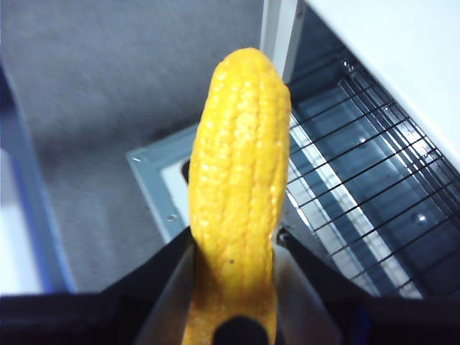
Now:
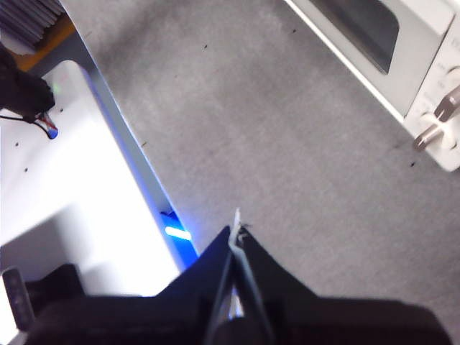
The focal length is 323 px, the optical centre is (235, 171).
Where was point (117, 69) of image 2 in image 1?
[67, 178]
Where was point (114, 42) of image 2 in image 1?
[70, 141]
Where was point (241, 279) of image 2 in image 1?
on the gripper
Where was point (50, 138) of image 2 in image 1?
out of view
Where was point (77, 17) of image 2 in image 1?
[23, 94]
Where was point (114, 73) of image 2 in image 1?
[62, 183]
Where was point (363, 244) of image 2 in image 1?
out of view
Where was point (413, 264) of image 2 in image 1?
out of view
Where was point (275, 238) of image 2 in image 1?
out of view
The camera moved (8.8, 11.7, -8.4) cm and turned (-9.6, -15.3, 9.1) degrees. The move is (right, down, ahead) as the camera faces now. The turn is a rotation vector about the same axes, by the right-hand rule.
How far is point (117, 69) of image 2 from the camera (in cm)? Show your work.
Same point in image 1: (67, 178)
Lens distortion: small
With the camera's turn undone = (67, 178) rotated by (9.6, 15.3, -9.1) degrees = (163, 143)
Disparity in y = 143 - 69 = 74 px
Pixels from centre = 143 - 171 = -28 px
Depth = (focal length * move down - pixels from centre * move ahead) / disparity = (323 * 11.7 - (-28) * (-8.4)) / 74 = (3779.1 - 235.2) / 74 = 3543.9 / 74 = 47.9 cm
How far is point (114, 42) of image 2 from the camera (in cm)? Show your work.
Same point in image 1: (70, 141)
Lens distortion: small
With the camera's turn undone = (70, 141) rotated by (9.6, 15.3, -9.1) degrees = (159, 109)
Disparity in y = 109 - 42 = 67 px
Pixels from centre = 109 - 171 = -62 px
Depth = (focal length * move down - pixels from centre * move ahead) / disparity = (323 * 11.7 - (-62) * (-8.4)) / 67 = (3779.1 - 520.8) / 67 = 3258.3 / 67 = 48.6 cm
